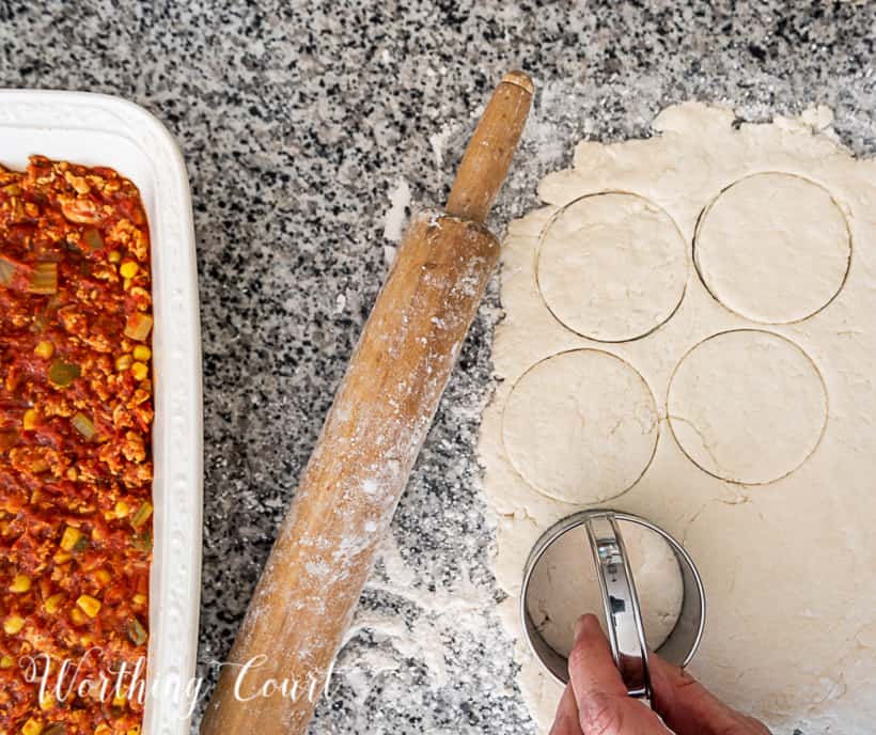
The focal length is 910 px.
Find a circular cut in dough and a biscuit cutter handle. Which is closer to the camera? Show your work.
Circular cut in dough: at (580, 426), depth: about 39.5 cm
Biscuit cutter handle: at (621, 603), depth: about 34.3 cm
Comparison: 34.3 < 39.5
Answer: biscuit cutter handle
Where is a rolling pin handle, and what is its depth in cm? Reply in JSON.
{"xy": [491, 149], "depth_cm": 35.7}
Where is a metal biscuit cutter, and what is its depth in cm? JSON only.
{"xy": [621, 601], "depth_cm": 34.4}
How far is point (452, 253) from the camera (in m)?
0.358
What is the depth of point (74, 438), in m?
0.367
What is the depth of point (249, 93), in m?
0.402
